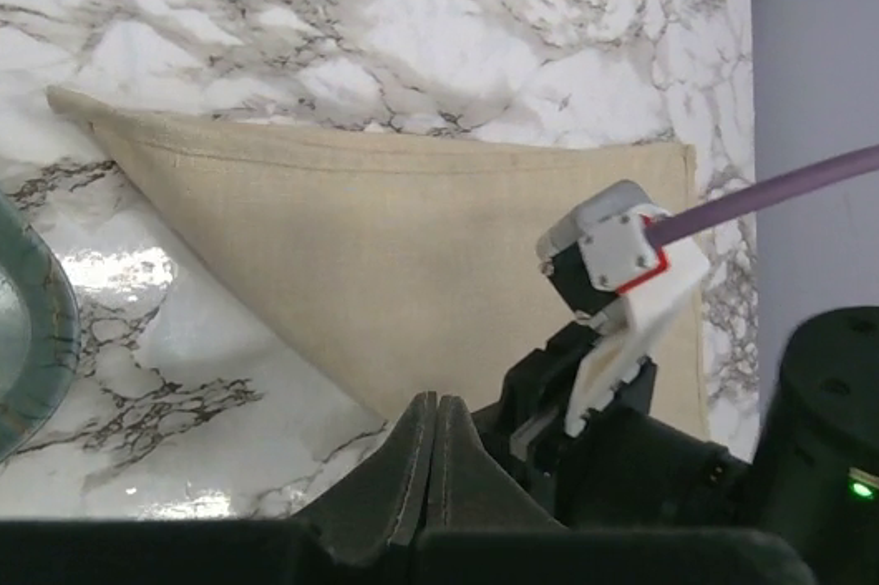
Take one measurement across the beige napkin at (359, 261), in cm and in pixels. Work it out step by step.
Actual size ≈ 12.5 cm
Edge pixels: (347, 391), (371, 133)
Apparent size = √((371 − 347)² + (391 − 133)²) = 259 px
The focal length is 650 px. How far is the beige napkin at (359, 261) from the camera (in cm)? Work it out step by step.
Depth = focal length × actual size / apparent size = 650 × 12.5 / 259 = 31.4 cm
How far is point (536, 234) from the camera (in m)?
0.405
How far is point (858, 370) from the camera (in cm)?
15.9
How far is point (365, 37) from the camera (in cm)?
31.2
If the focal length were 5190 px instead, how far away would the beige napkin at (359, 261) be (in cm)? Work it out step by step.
Depth = focal length × actual size / apparent size = 5190 × 12.5 / 259 = 250.5 cm
